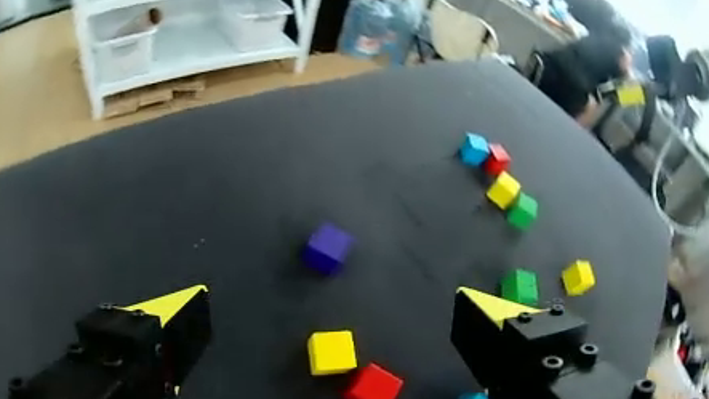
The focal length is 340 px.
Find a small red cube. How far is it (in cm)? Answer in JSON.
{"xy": [373, 390], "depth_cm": 20.7}
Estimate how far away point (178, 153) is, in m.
0.359
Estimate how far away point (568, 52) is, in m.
1.604
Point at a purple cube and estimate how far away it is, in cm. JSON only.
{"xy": [327, 249], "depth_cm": 28.5}
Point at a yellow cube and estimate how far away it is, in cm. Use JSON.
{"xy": [332, 350], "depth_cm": 22.3}
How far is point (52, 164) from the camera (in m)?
0.298
